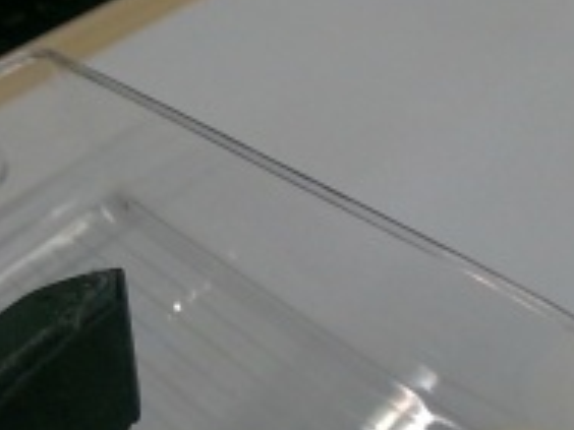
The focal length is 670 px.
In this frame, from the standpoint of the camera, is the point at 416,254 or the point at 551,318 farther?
the point at 416,254

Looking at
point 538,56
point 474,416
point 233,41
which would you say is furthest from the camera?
point 233,41

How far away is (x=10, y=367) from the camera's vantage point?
0.224 feet

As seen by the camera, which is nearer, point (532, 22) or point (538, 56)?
point (538, 56)

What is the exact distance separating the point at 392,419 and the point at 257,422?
47 mm

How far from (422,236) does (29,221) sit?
0.187 m

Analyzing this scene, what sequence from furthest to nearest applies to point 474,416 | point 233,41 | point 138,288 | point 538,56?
point 233,41 → point 538,56 → point 138,288 → point 474,416

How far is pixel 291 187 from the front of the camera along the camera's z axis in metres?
0.314

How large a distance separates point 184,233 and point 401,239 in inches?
3.88

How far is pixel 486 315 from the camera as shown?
242 mm

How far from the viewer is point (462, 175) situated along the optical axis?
0.300 meters

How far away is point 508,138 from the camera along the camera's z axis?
0.312 meters

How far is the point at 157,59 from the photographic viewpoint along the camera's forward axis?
42.3 cm

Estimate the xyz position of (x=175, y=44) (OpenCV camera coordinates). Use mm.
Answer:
(-66, -105, 434)

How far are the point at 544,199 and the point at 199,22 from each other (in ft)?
0.868

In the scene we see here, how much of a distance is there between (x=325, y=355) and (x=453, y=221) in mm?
84

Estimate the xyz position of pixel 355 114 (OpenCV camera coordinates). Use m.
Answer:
(0.037, -0.052, 0.348)

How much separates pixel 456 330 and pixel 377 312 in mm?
32

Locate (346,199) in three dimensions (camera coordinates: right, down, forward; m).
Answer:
(0.027, -0.006, 0.292)

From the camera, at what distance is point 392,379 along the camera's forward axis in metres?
0.232

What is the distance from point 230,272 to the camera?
28.5 centimetres

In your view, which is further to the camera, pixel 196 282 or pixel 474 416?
pixel 196 282

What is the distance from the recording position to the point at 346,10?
0.427 meters
